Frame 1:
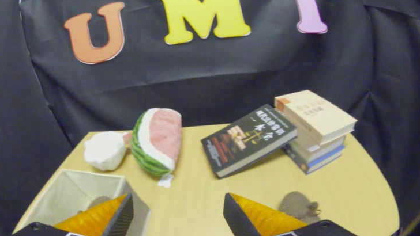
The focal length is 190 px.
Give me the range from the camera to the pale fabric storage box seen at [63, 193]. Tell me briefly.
The depth is 30.5 cm.
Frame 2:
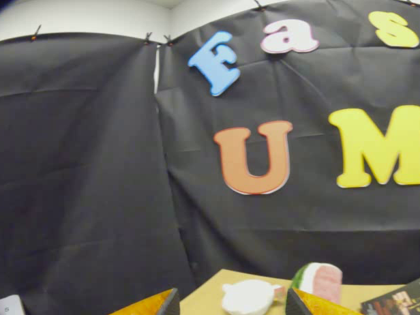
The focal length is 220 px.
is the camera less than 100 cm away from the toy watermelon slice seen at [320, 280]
Yes.
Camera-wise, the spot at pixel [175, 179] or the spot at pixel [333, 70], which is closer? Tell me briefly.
The closer one is the spot at pixel [333, 70].
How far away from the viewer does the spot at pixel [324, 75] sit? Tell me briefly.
The spot at pixel [324, 75] sits about 68.7 cm away.
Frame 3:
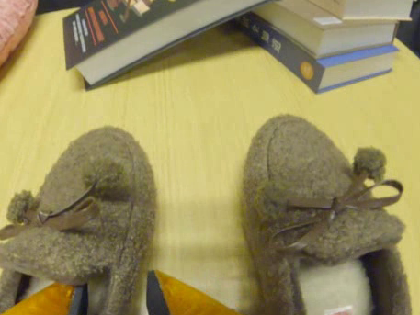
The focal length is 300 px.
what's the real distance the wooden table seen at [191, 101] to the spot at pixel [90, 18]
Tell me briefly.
20.3 cm or so.
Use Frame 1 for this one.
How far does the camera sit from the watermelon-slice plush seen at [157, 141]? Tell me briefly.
The depth is 50.4 cm.
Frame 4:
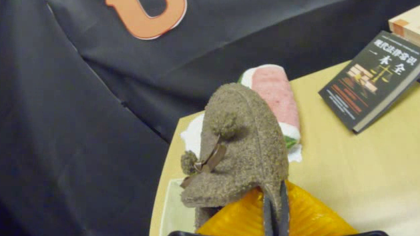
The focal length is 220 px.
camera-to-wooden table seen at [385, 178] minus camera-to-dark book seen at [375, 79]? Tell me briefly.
That's about -7.6 cm.
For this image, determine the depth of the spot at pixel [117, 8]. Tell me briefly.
Its depth is about 70.5 cm.
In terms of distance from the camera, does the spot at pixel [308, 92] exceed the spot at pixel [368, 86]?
Yes.
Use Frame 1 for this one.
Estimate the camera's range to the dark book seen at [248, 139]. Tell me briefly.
The depth is 52.4 cm.
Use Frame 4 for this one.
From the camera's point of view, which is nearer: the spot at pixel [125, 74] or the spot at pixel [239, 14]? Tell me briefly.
The spot at pixel [239, 14], I think.
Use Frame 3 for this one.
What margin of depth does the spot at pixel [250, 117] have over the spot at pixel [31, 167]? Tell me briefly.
It's 6.0 cm farther away.
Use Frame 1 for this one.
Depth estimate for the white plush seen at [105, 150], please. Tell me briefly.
Looks like 49.7 cm.
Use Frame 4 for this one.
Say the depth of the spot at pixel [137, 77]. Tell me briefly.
Somewhere near 91.5 cm.
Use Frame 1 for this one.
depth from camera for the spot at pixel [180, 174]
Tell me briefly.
The depth is 52.7 cm.
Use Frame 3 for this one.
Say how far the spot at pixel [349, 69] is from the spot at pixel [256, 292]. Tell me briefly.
Just about 30.1 cm.
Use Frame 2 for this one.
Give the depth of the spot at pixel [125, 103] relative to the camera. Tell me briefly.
About 101.6 cm from the camera.
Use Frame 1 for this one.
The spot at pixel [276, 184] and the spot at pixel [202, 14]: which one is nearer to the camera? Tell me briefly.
The spot at pixel [276, 184] is closer to the camera.
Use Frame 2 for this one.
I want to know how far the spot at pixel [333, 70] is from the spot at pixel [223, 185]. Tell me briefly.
My estimate is 70.0 cm.
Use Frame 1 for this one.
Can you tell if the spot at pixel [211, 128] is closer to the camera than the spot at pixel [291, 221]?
No.
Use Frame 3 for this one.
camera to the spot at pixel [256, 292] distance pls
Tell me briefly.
17.6 cm from the camera.
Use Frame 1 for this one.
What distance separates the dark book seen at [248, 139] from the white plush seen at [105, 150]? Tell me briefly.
Approximately 43.3 cm.
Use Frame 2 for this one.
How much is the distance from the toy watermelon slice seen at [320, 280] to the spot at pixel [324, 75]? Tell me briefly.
Around 78.4 cm.
